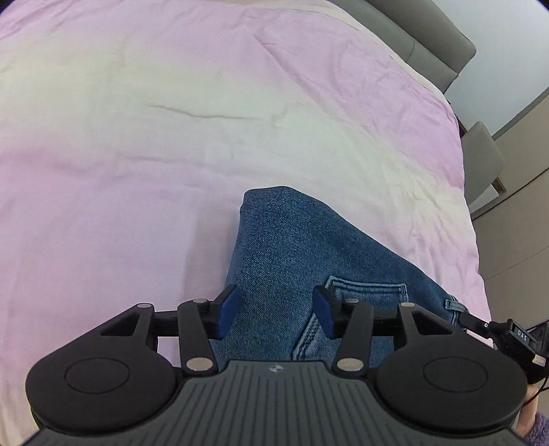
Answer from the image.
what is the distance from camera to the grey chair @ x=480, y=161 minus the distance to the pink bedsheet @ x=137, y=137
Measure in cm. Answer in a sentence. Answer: I'd say 62.4 cm.
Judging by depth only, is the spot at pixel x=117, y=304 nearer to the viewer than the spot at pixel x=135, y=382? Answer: Nope.
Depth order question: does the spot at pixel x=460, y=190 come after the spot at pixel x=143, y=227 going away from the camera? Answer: Yep.
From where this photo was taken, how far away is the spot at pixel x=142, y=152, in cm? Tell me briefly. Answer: Roughly 21.9 cm from the viewpoint.
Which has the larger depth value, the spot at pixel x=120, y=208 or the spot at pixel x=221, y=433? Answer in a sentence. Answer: The spot at pixel x=120, y=208, it's more distant.
